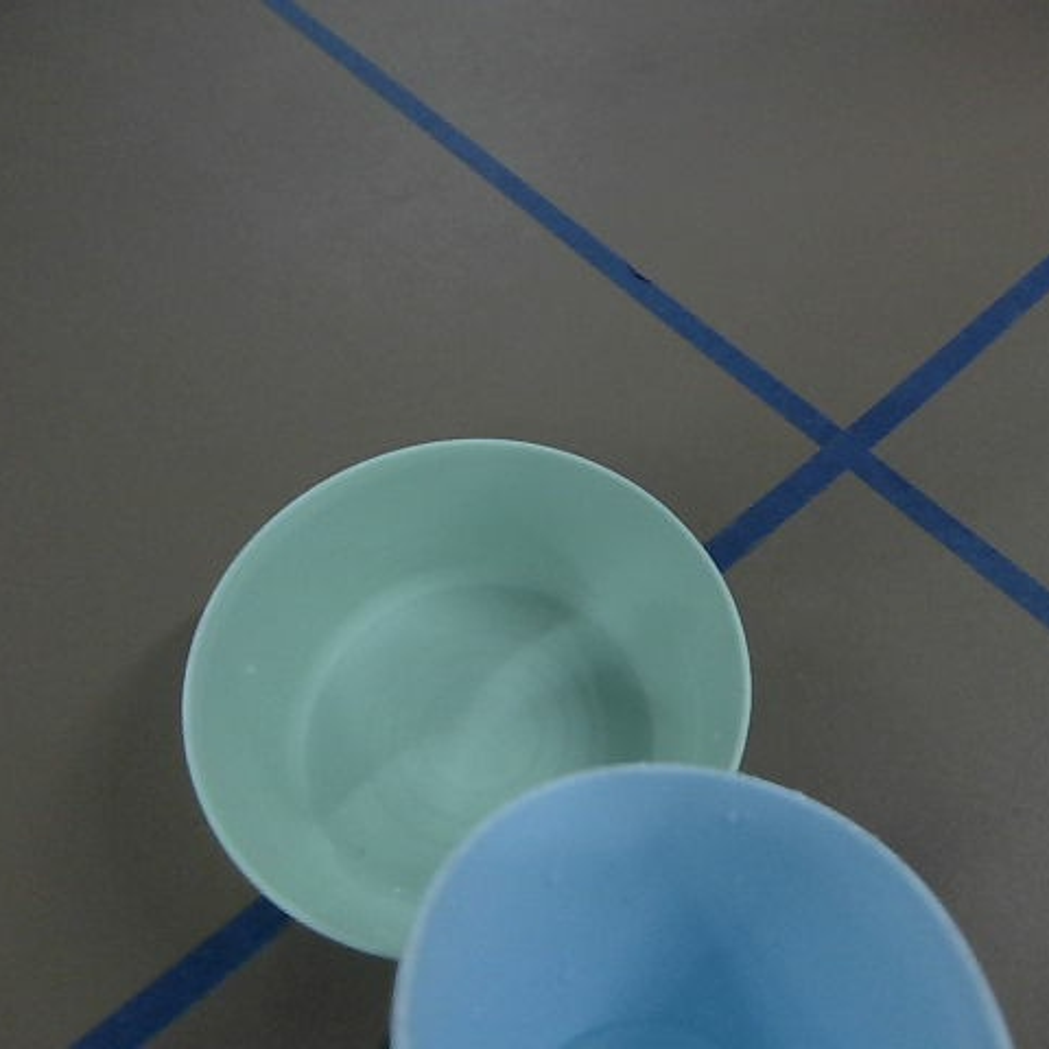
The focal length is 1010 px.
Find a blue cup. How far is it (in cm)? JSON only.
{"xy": [641, 905], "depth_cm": 15.9}
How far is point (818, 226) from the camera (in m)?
0.36
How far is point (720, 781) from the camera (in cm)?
14.6
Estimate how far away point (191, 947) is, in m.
0.23
